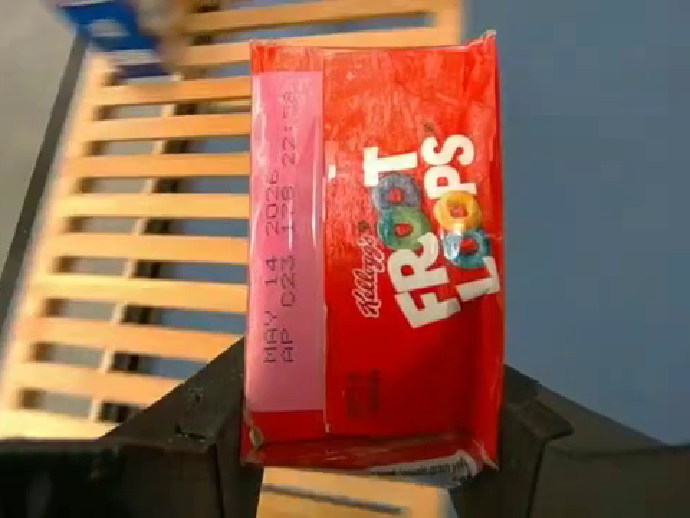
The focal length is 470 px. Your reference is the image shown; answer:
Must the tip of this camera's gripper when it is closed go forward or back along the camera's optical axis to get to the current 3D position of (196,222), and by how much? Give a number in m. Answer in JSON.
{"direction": "forward", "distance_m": 0.157}

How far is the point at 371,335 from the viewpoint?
0.218 ft

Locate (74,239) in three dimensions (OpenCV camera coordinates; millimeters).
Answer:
(-168, -12, 273)

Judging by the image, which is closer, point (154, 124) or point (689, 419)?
point (154, 124)

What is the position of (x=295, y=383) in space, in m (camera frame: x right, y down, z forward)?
(-0.007, 0.018, 0.066)

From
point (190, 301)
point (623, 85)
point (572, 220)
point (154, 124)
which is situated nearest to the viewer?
point (190, 301)

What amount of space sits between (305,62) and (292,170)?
1.7 cm

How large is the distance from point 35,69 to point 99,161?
184.7cm

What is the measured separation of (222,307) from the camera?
9.56 inches

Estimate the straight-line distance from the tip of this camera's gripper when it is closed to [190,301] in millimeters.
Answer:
161

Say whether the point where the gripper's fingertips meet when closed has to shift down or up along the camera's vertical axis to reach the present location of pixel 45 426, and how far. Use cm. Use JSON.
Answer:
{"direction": "down", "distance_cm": 7.2}

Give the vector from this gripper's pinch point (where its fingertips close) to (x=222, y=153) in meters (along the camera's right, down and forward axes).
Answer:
(-0.074, -0.084, 0.165)

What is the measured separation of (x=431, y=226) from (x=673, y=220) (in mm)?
380

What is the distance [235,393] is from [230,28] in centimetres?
29.4

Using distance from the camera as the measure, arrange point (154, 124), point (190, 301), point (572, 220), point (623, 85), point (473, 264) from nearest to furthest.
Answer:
point (473, 264) < point (190, 301) < point (154, 124) < point (572, 220) < point (623, 85)

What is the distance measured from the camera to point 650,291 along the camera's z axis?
1.158ft

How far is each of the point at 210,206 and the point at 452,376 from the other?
222 millimetres

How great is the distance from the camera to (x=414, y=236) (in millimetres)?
66

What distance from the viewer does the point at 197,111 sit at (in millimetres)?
294

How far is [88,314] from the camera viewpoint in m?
0.257

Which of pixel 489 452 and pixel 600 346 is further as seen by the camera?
pixel 600 346

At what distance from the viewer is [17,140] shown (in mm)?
1595

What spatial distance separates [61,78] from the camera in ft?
5.369

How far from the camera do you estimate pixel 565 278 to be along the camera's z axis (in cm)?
36.5

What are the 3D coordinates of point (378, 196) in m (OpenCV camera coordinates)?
(0.005, -0.009, 0.067)
